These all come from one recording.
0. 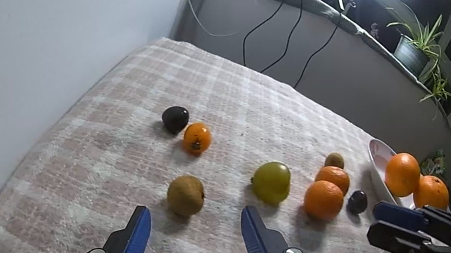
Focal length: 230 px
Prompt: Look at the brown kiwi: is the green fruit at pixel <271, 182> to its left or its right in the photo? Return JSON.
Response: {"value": "right"}

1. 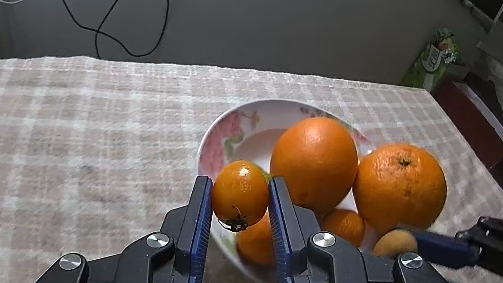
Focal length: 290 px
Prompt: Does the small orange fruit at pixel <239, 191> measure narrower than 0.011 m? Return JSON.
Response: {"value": false}

